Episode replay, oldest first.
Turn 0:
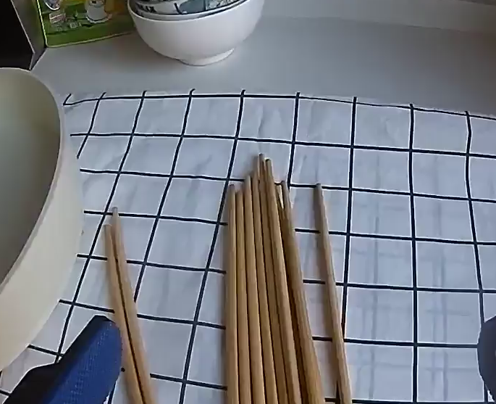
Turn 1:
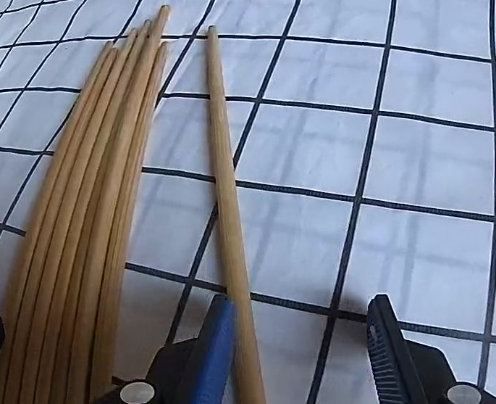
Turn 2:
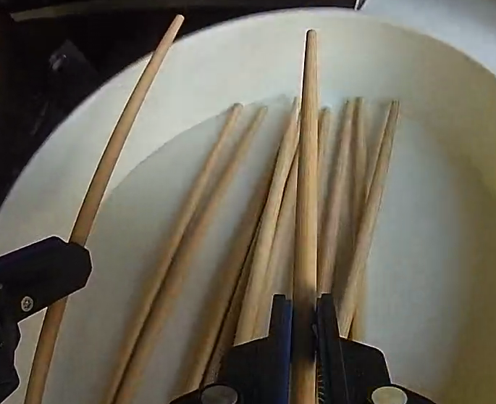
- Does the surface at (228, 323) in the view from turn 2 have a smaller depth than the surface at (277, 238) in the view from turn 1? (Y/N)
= N.
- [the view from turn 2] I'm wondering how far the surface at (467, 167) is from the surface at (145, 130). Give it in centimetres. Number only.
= 19.0
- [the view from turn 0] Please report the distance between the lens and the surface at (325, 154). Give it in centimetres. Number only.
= 34.8
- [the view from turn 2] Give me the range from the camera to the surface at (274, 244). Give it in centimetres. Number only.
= 21.1
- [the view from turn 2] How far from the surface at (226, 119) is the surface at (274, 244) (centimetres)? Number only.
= 9.5
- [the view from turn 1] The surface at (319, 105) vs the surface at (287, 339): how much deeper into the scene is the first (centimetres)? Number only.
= 4.2
